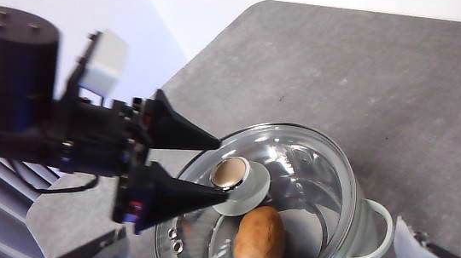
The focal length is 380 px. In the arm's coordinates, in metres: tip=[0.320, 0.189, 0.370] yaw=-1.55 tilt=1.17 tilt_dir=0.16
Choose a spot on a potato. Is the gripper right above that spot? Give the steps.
Potato: at (259, 245)
Where the gripper would land: below the image
Offset right in the image: about -0.085 m
Offset up in the image: about 0.161 m
Image right, in the arm's axes = (cos(yaw), sin(yaw)) = (cos(-1.55), sin(-1.55)) = (0.021, -1.000)
Image up, in the arm's axes = (-sin(yaw), cos(yaw)) = (1.000, 0.021)
Move = offset right * image right + offset up * image up = -0.085 * (0.021, -1.000) + 0.161 * (1.000, 0.021) = (0.159, 0.088) m
New position = tip + move = (0.320, 0.189) + (0.159, 0.088) = (0.479, 0.277) m
Length of the move = sqrt(0.159^2 + 0.088^2) = 0.182 m
Lined up (within 0.02 m)? 0.182 >= 0.02, so no
